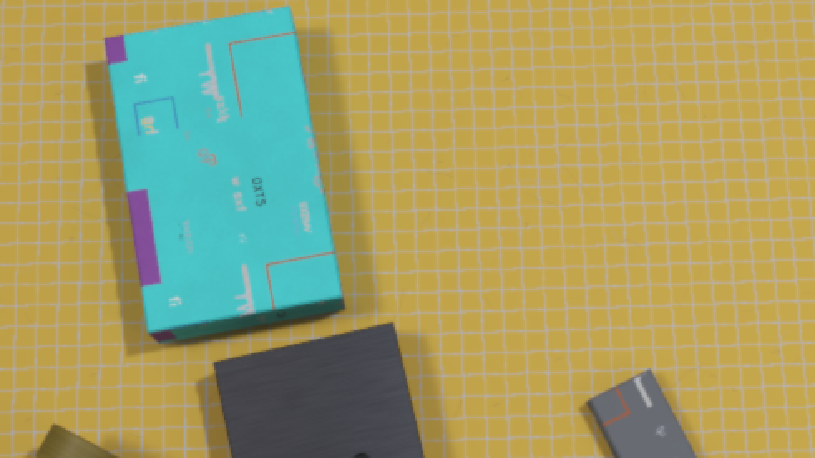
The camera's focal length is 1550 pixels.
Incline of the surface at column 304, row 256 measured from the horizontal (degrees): 0
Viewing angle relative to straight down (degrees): 13
